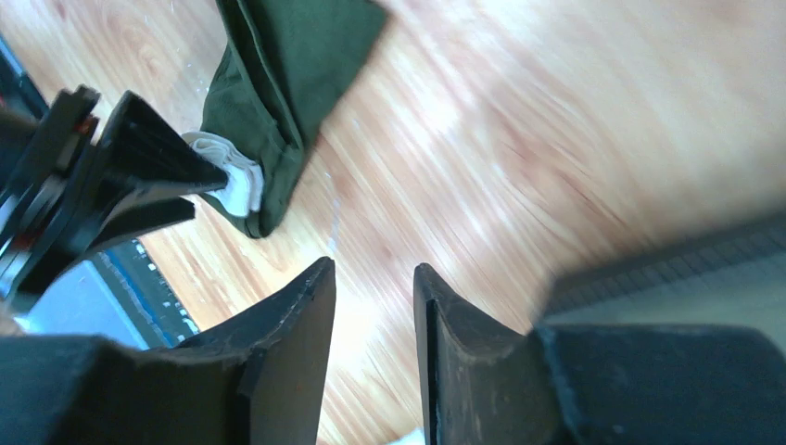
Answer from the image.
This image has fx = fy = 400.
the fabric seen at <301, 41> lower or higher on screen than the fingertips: higher
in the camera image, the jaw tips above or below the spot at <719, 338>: above
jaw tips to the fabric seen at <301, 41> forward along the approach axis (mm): 143
